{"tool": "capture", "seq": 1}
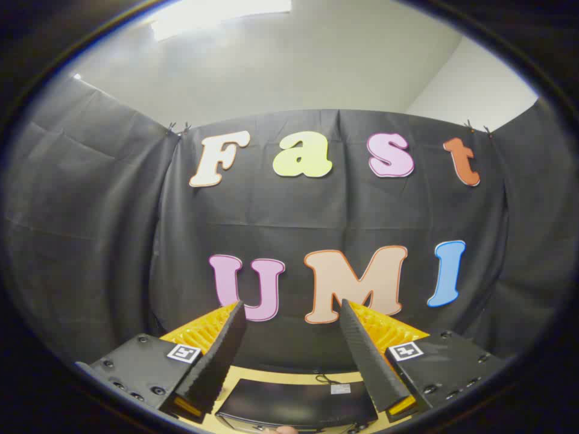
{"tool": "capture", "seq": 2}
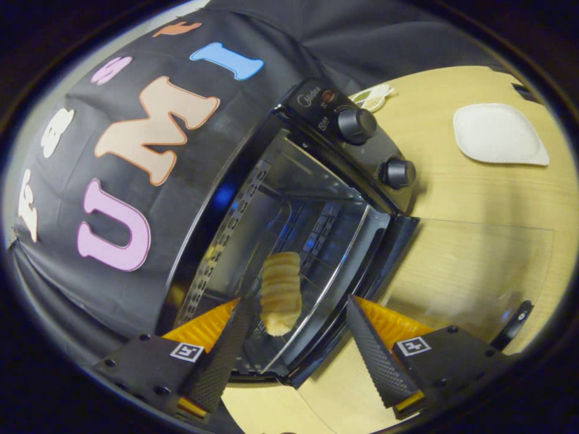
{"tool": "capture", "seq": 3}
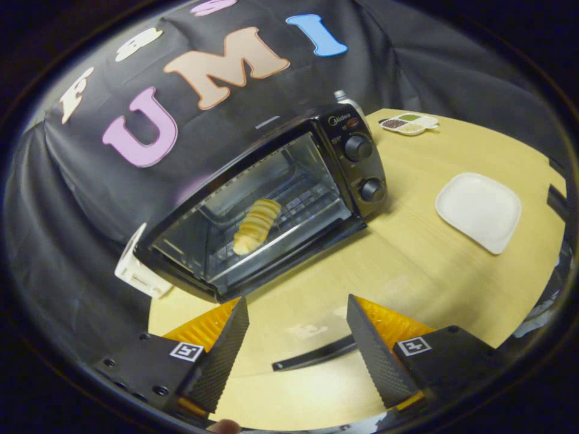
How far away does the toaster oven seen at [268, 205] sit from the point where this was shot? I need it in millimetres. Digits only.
288
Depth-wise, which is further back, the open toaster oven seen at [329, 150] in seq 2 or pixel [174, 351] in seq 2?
open toaster oven seen at [329, 150] in seq 2
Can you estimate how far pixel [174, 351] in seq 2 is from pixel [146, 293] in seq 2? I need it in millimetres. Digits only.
716
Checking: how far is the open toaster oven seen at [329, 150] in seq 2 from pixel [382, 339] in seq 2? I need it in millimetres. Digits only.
146
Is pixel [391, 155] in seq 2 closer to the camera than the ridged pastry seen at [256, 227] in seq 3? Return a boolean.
true
